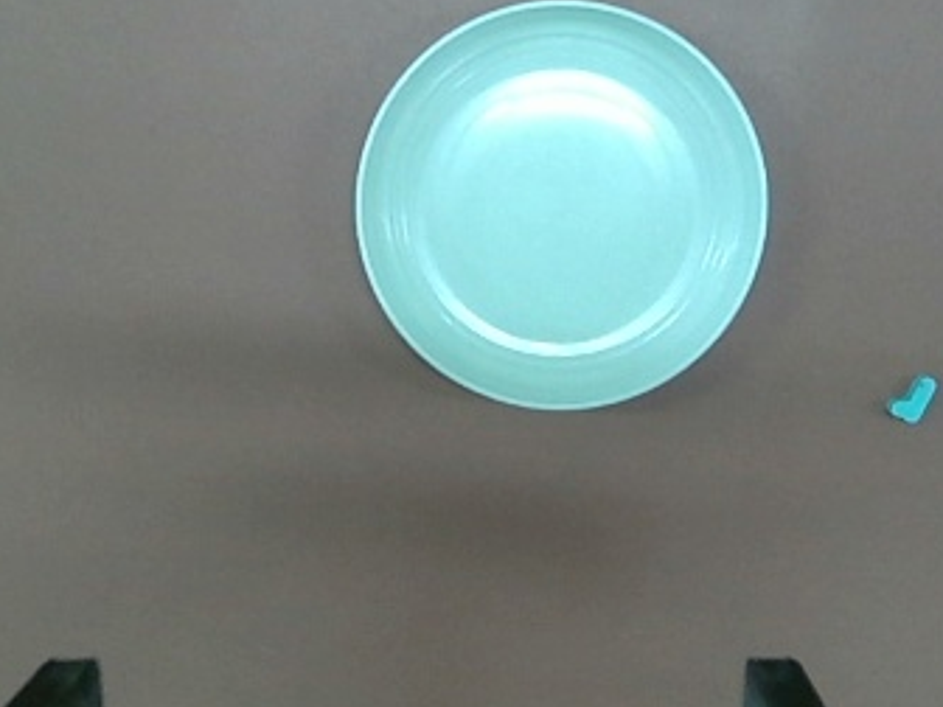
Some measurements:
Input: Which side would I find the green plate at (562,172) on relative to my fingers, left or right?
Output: Right.
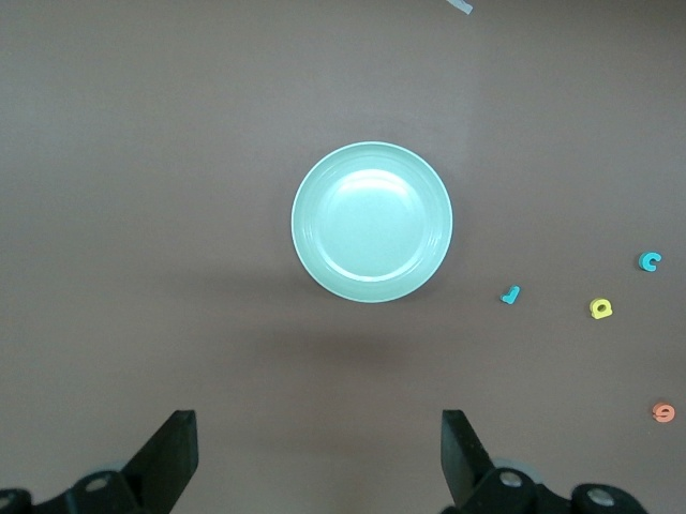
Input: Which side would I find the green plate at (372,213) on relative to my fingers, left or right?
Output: Right.
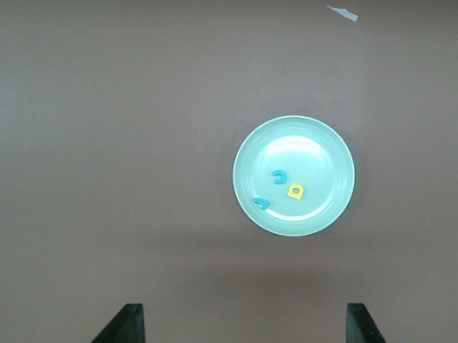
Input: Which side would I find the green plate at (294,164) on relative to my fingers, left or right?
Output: Right.
